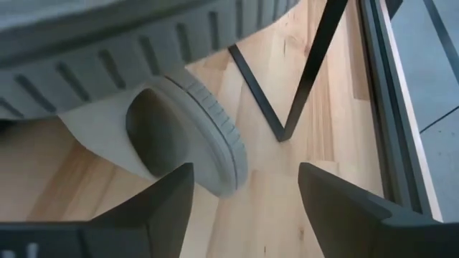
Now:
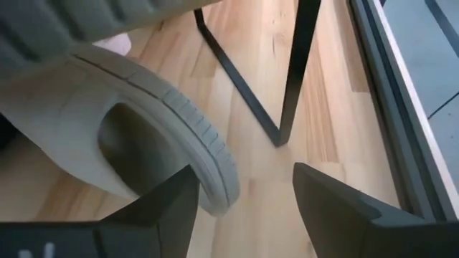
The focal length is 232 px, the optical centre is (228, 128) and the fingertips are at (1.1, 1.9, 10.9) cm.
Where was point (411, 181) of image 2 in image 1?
[398, 184]
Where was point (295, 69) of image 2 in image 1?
[309, 71]
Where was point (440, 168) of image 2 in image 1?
[425, 177]
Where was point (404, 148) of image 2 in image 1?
[395, 155]
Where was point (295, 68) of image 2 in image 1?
[308, 71]
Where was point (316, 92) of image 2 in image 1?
[321, 95]
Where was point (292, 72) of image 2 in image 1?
[306, 73]
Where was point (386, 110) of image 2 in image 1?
[383, 119]
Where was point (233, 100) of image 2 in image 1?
[242, 94]
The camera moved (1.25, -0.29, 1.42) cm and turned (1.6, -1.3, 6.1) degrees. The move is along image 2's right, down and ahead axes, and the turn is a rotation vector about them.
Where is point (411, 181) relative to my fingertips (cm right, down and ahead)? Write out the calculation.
Match in image 1: (398, 184)
Lens distortion: small
Without the rotation = (398, 184) rotated by (-1.6, 1.3, -6.1) degrees = (413, 173)
Disparity in y = 173 − 181 = -8 px, too small to triangulate
Estimated depth ≈ 16.4 cm
Right of the camera ≈ 13.1 cm
Down from the camera ≈ 3.8 cm
Offset = (right, down, depth) − fingertips = (13.1, 3.8, 16.4) − (1.1, 1.9, 10.9) = (12.0, 1.9, 5.5) cm
Between the fingers? no
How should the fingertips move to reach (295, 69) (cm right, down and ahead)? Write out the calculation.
Match in image 1: (309, 71)
Lens distortion: small
Without the rotation = (309, 71) rotated by (-1.6, 1.3, -6.1) degrees = (308, 69)
Disparity in x = 308 − 295 = 13 px
Pixels from centre = 308 − 228 = 80 px
Depth = (focal length × move right − pixels from centre × move ahead) ÷ disparity = (232 × 1.25 − 80 × 1.42) ÷ 13 = (290 − 113.6) ÷ 13 = 176.4 ÷ 13 = 13.6 cm
Right of the camera = (x − centre x) × depth ÷ focal length = (295 − 228) × 13.6 ÷ 232 = 3.9 cm
Down from the camera = (y − centre y) × depth ÷ focal length = (69 − 128) × 13.6 ÷ 232 = -3.5 cm
Offset = (right, down, depth) − fingertips = (3.9, -3.5, 13.6) − (1.1, 1.9, 10.9) = (2.8, -5.4, 2.7) cm
Between the fingers? no
